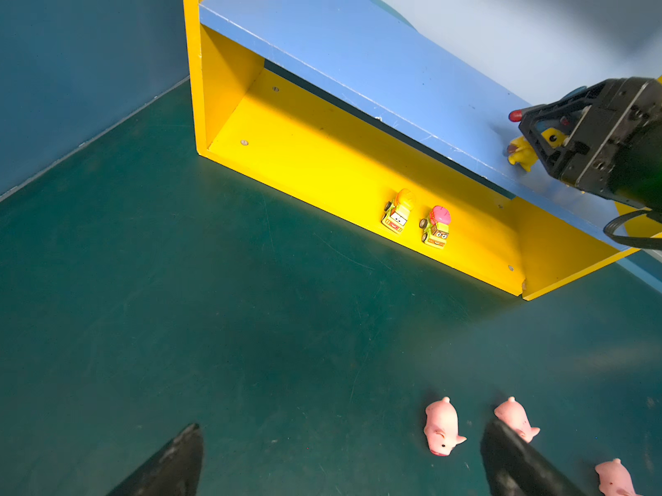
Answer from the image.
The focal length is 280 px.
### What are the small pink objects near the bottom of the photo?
They are small toy pigs.

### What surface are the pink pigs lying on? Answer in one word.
Floor

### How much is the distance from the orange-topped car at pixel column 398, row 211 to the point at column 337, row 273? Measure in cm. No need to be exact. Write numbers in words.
eleven centimetres

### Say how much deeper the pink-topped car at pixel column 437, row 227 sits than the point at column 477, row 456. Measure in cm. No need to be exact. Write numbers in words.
nine centimetres

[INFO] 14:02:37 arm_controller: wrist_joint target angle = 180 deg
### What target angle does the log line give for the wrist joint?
The log line gives a target angle of 180 degrees.

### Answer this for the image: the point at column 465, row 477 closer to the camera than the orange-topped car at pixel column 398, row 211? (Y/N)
Y

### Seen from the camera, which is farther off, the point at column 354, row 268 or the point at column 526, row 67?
the point at column 526, row 67

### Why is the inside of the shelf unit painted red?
The inside of the shelf unit is yellow, not red.

